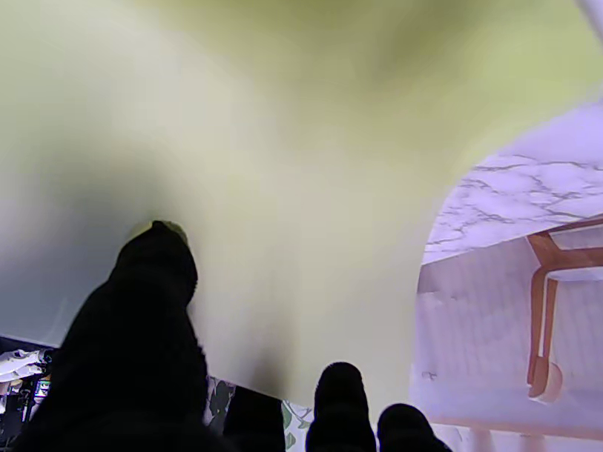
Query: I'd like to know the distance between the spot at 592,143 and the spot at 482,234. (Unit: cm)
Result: 15.0 centimetres
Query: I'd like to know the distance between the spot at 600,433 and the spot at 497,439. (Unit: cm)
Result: 10.9 centimetres
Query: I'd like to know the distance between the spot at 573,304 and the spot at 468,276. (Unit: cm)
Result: 11.8 centimetres
